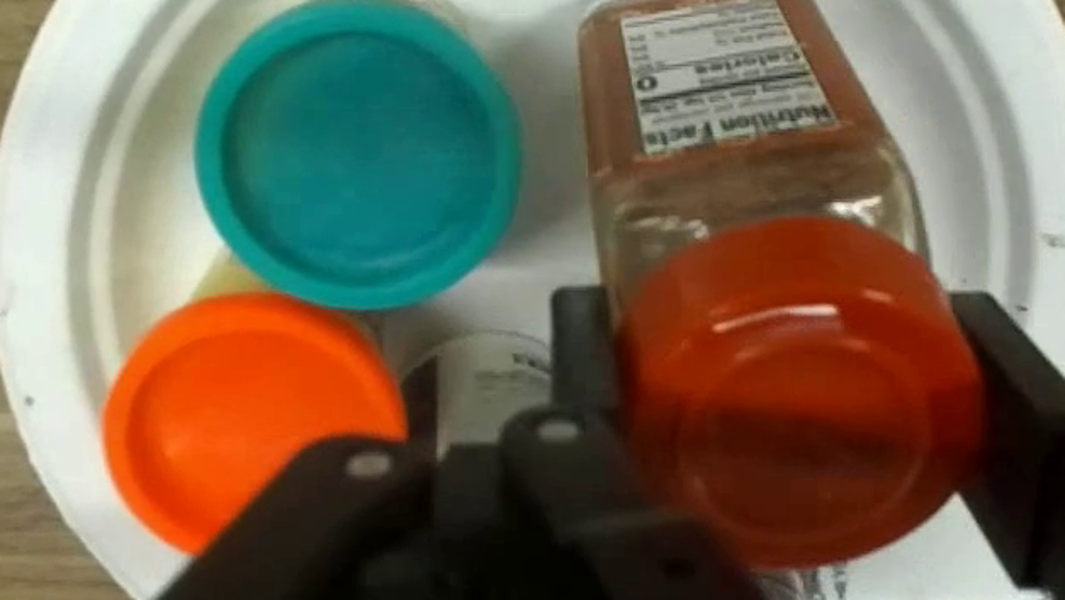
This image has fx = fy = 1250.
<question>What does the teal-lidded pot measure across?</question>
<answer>Probably around 50 mm.</answer>
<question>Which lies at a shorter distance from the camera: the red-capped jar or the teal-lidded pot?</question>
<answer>The red-capped jar is closest.</answer>
